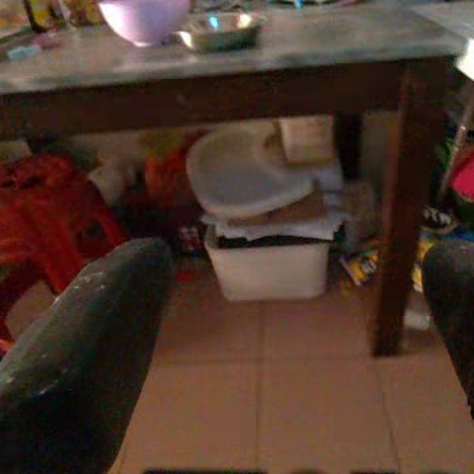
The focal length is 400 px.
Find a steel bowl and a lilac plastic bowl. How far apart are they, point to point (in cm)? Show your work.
Steel bowl: pixel (226, 37), depth ≈ 51.6 cm
Lilac plastic bowl: pixel (145, 22), depth ≈ 56.8 cm
Offset in the image plane ≈ 13.2 cm
Depth offset = 56.8 - 51.6 = 5.2 cm
Total distance = √(offset in the image plane² + depth offset²) = √(13.2² + 5.2²) = 14.2 cm
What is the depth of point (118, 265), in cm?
7.7
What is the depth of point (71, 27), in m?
0.823
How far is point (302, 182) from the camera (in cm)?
100.0
